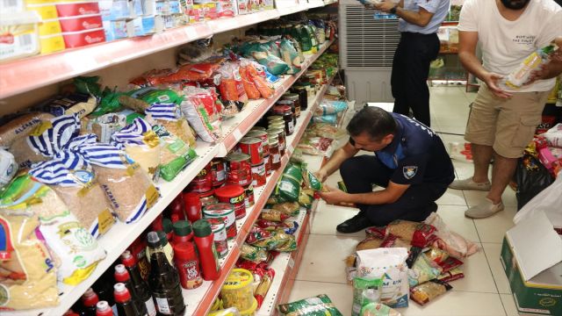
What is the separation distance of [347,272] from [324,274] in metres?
0.15

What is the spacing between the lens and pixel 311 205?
3.14m

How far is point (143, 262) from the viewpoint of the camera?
4.55 feet

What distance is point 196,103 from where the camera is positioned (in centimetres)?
173

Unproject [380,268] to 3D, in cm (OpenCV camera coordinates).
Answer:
(53, 59, 231)

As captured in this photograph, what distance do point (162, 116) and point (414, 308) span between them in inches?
71.2

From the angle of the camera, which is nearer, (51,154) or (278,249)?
(51,154)

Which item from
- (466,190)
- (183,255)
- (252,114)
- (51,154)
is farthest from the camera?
(466,190)

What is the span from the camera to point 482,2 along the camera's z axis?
304 cm

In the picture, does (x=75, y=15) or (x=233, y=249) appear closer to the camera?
(x=75, y=15)

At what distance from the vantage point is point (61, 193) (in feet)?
3.28

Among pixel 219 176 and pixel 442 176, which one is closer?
pixel 219 176

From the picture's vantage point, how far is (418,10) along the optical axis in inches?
149

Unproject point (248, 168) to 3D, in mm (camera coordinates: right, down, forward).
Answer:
(-156, 49, 2104)

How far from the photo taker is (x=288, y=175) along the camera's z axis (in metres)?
2.84

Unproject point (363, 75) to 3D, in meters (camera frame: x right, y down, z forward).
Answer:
(0.96, -0.96, 5.07)

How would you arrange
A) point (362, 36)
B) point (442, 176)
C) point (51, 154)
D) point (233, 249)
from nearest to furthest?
point (51, 154) < point (233, 249) < point (442, 176) < point (362, 36)

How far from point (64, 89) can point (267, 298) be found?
1.34 meters

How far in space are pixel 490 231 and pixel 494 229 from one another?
1.8 inches

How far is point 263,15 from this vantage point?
7.43ft

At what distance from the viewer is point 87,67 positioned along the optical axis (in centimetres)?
89

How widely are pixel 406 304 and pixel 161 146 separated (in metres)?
1.73

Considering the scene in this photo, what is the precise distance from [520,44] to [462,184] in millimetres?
1296
